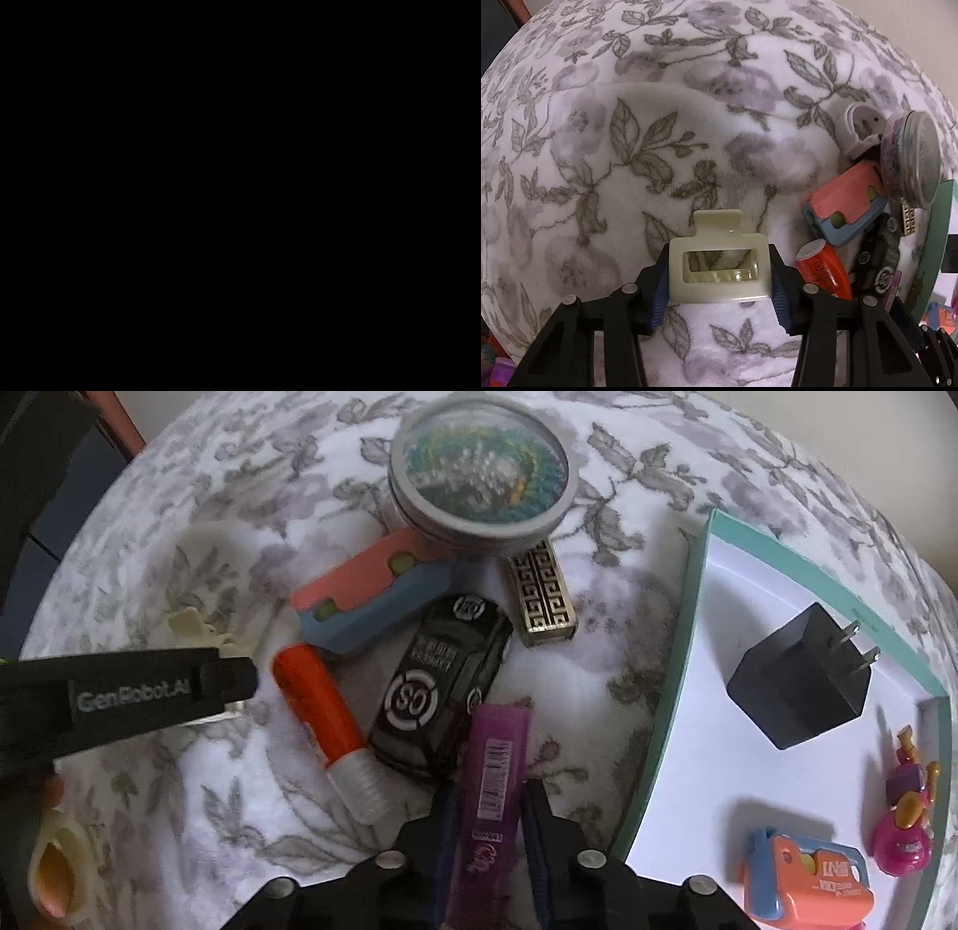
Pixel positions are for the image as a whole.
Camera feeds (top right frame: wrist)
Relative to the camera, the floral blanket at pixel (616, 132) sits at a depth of 6 in.
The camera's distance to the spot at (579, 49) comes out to 6 in.
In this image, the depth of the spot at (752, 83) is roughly 6 in.
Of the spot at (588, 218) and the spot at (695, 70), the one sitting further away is the spot at (695, 70).
